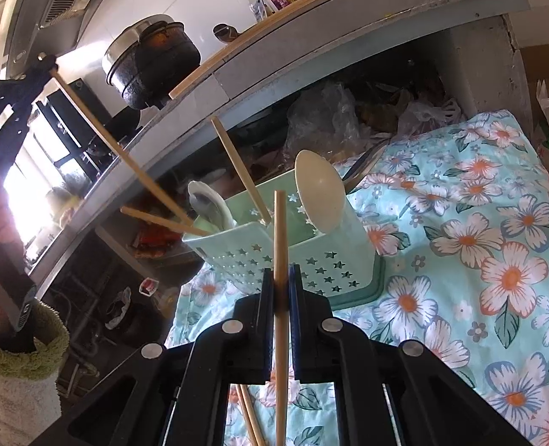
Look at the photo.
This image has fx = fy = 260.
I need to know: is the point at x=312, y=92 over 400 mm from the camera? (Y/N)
Y.

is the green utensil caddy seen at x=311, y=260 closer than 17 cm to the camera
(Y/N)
N.

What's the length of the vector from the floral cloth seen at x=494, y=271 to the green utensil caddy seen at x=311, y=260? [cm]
17.1 cm.

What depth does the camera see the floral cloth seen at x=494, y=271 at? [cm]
16.6 cm.

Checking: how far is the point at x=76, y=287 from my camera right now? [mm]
1194 mm.

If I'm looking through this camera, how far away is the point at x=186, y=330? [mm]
390 mm.

